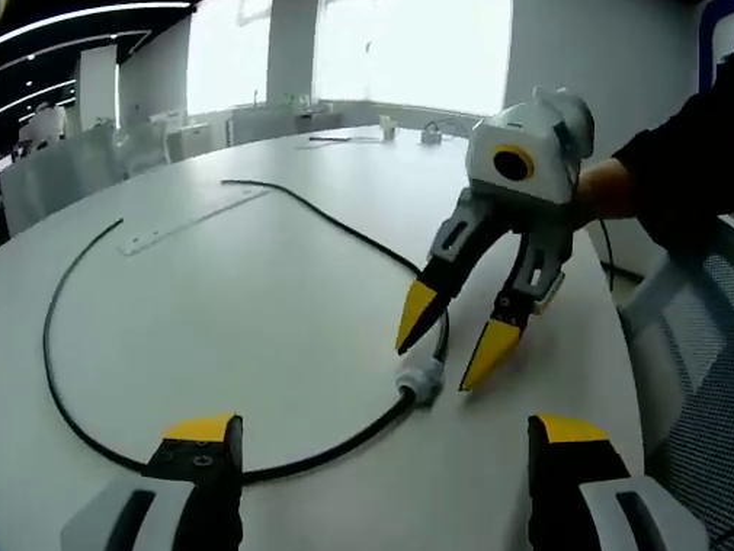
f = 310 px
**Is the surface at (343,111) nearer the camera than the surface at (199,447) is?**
No.

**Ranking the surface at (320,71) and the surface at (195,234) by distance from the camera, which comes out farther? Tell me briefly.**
I'd go with the surface at (320,71).

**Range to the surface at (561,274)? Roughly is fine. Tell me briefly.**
Roughly 183 mm.

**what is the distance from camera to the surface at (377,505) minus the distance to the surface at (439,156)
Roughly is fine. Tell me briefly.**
That's about -884 mm.

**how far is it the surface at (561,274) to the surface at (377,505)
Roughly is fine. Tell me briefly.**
Just about 186 mm.

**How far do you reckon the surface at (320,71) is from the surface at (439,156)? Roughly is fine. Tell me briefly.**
The distance is about 2369 mm.

